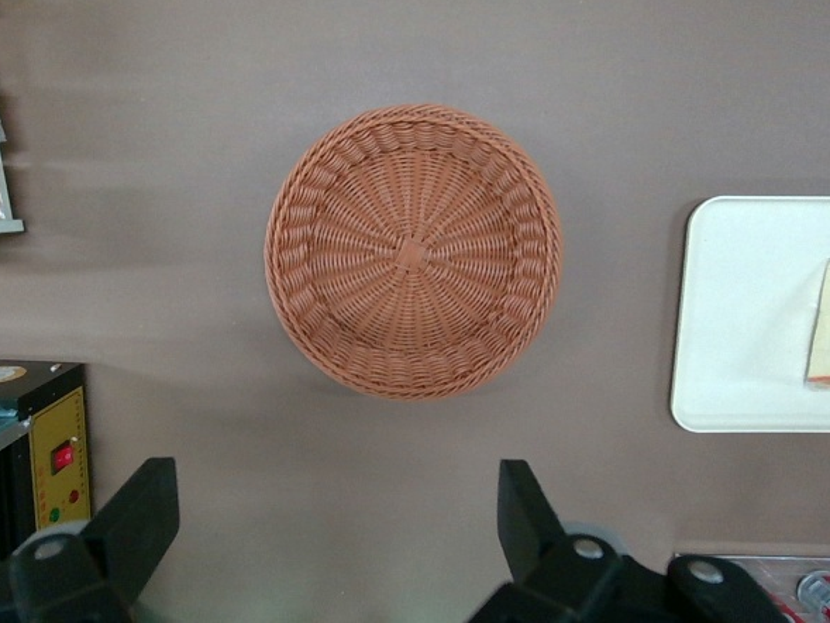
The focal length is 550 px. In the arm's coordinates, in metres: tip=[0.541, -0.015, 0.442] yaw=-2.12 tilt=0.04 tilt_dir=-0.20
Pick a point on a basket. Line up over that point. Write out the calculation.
Basket: pixel (413, 250)
Going straight down, the gripper lands at: (374, 288)
Gap right in the image ≈ 0.042 m
Gap up in the image ≈ 0.040 m
Image right, in the arm's axes = (cos(yaw), sin(yaw)) = (cos(-2.12), sin(-2.12)) = (-0.522, -0.853)
Image up, in the arm's axes = (-sin(yaw), cos(yaw)) = (0.853, -0.522)
Move = gap right × image right + gap up × image up = 0.042 × (-0.522, -0.853) + 0.040 × (0.853, -0.522) = (0.012, -0.057) m
Target = tip + move = (0.541, -0.015) + (0.012, -0.057) = (0.553, -0.072) m
Length of the move = √(0.012² + (-0.057)²) = 0.058 m
Lined up already (within 0.02 m)? 0.058 ≥ 0.02, so no
